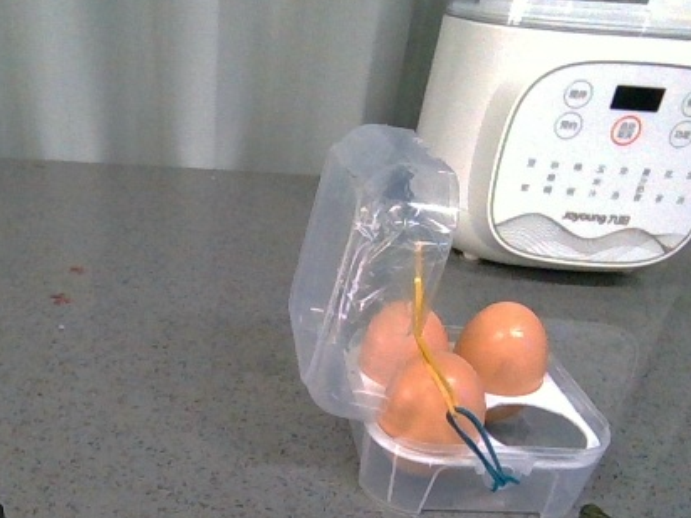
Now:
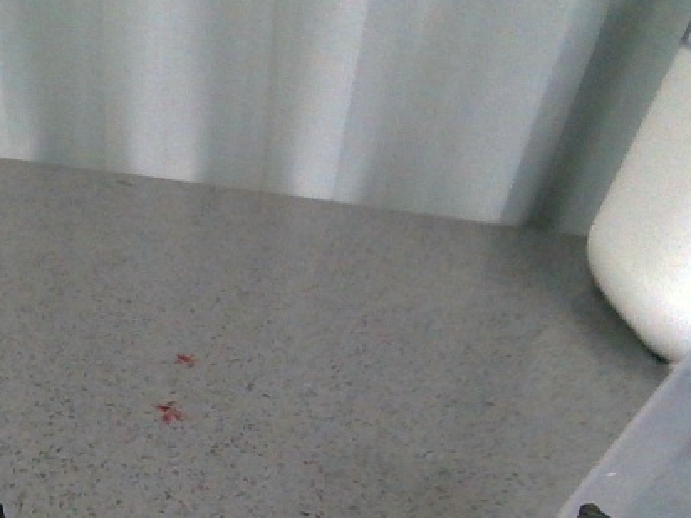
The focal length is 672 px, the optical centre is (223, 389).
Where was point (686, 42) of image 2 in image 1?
[447, 13]
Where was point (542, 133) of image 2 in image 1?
[380, 101]
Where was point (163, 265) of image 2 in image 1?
[65, 219]
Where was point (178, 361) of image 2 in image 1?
[69, 276]
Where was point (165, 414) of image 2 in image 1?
[54, 306]
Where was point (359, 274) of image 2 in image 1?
[229, 218]
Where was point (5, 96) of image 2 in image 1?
out of view
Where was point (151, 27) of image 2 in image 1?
[50, 33]
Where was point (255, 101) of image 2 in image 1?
[143, 90]
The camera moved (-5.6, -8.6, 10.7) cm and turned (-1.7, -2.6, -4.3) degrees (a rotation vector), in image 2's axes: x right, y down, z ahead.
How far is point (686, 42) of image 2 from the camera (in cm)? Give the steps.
Same point in image 1: (447, 13)
Lens distortion: small
With the camera's turn undone = (447, 13) rotated by (1.7, 2.6, 4.3) degrees = (515, -1)
Shift in x = 515 − 686 = -171 px
Pixels from centre = 515 − 223 = 292 px
Depth = (focal length × move right − pixels from centre × move ahead) ÷ shift = (672 × (-5.6) − 292 × 10.7) ÷ (-171) = (-3763.2 − 3124.4) ÷ (-171) = -6887.6 ÷ (-171) = 40.3 cm
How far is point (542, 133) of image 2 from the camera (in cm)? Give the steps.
Same point in image 1: (380, 101)
Lens distortion: small
With the camera's turn undone = (380, 101) rotated by (1.7, 2.6, 4.3) degrees = (437, 87)
Shift in x = 437 − 542 = -105 px
Pixels from centre = 437 − 223 = 214 px
Depth = (focal length × move right − pixels from centre × move ahead) ÷ shift = (672 × (-5.6) − 214 × 10.7) ÷ (-105) = (-3763.2 − 2289.8) ÷ (-105) = -6053 ÷ (-105) = 57.6 cm
